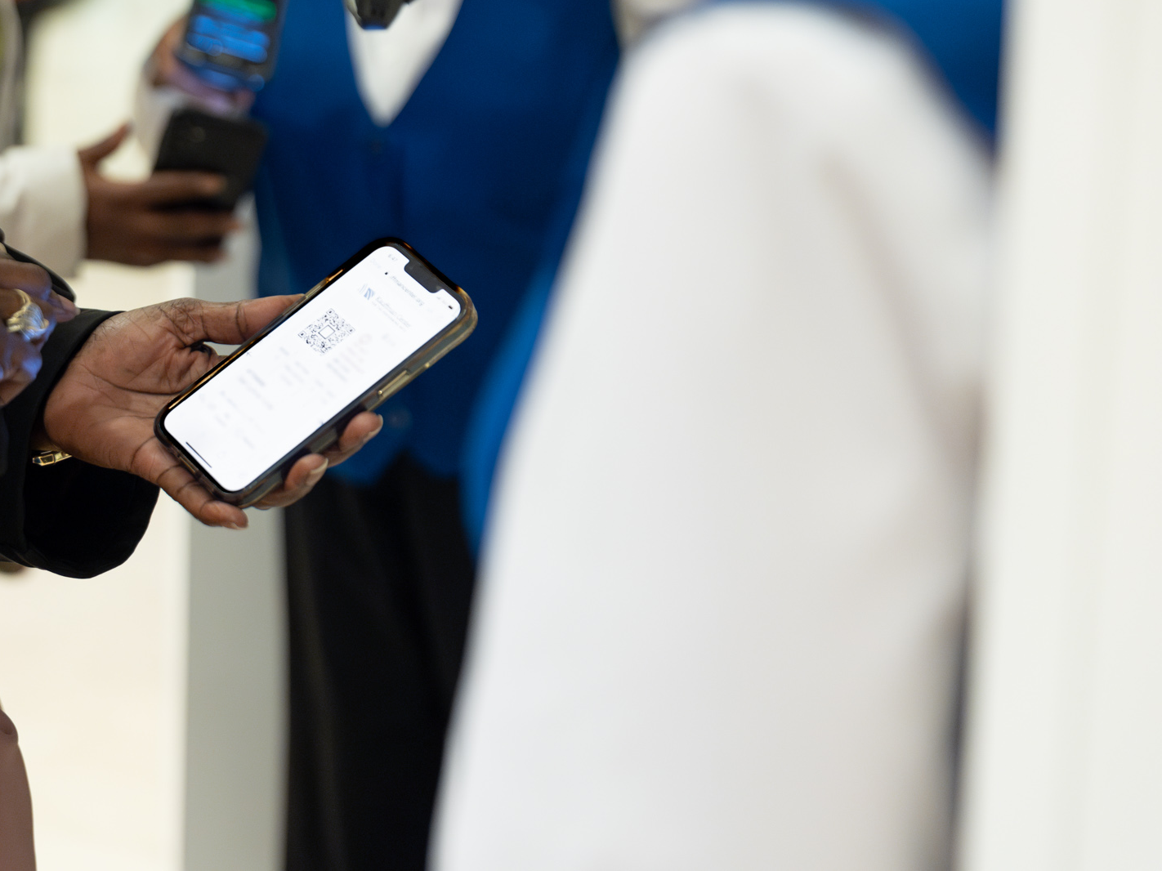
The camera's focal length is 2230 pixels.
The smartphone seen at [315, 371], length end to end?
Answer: approximately 0.136m
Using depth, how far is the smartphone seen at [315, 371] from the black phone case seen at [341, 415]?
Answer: approximately 0.024m
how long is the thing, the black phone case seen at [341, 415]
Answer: approximately 0.138m
